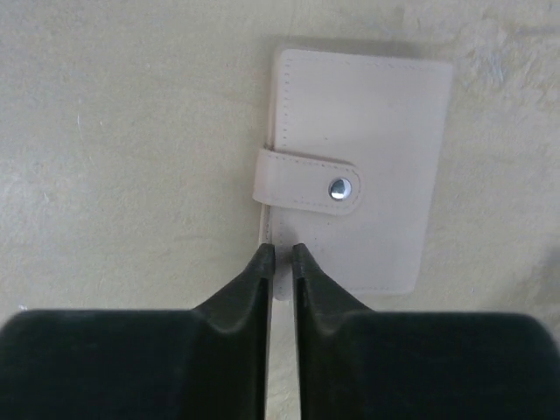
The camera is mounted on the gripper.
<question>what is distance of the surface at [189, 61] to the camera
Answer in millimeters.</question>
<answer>133 millimeters</answer>
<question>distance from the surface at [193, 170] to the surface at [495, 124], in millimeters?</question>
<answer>153 millimeters</answer>
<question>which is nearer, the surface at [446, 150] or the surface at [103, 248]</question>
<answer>the surface at [103, 248]</answer>
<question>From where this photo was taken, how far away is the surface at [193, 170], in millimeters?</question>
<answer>141 millimeters</answer>
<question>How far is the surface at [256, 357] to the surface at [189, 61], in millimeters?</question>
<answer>111 millimeters</answer>
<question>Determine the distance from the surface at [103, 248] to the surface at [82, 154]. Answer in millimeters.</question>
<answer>38 millimeters</answer>
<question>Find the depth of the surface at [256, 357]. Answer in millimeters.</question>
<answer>78 millimeters</answer>
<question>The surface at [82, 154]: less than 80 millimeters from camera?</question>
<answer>no</answer>
